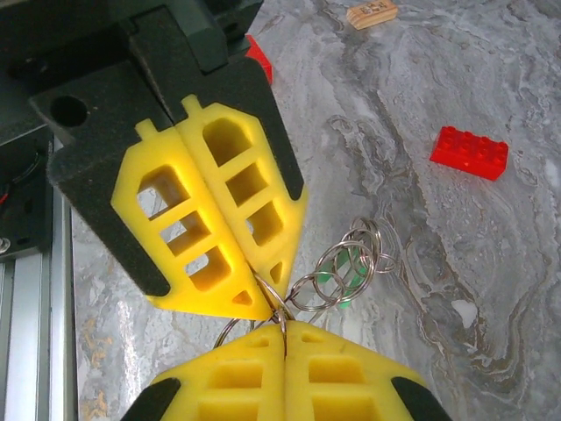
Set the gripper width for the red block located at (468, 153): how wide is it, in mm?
34 mm

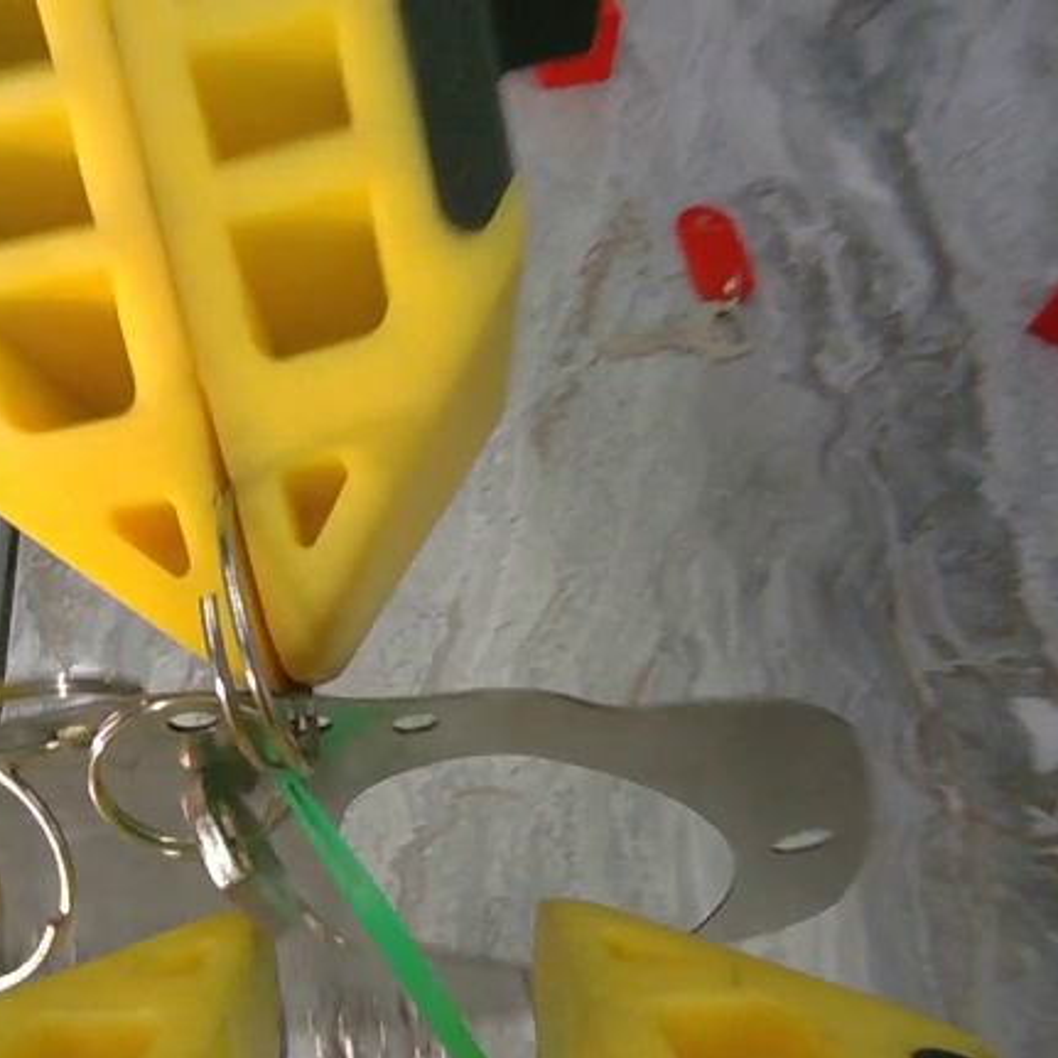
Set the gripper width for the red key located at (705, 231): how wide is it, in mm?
22 mm

